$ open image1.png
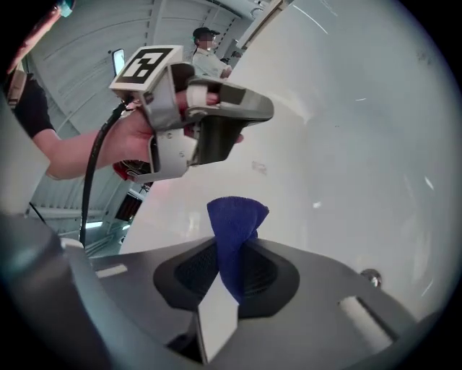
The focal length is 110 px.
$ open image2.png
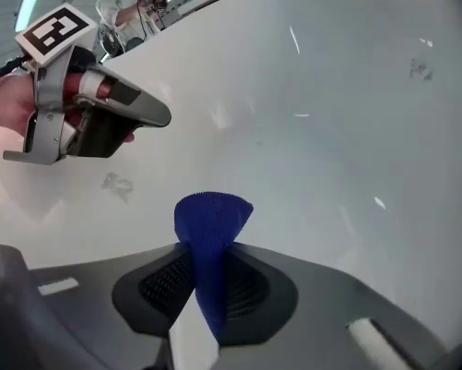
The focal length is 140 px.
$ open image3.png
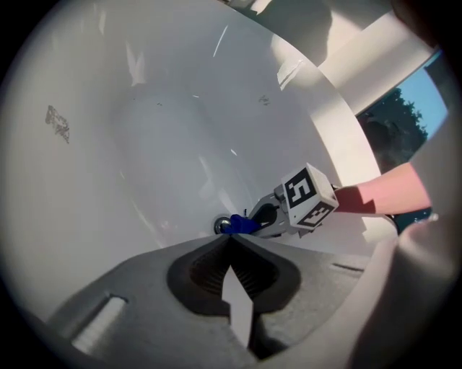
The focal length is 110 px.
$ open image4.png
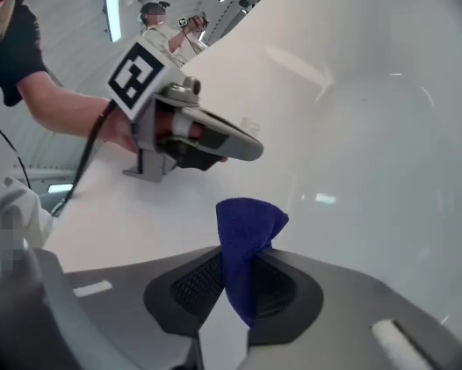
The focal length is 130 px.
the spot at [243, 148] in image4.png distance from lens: 14.8 centimetres
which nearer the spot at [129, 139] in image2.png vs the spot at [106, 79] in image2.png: The spot at [106, 79] in image2.png
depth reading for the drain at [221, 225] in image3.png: 31.5 centimetres
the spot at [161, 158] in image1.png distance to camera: 9.9 centimetres
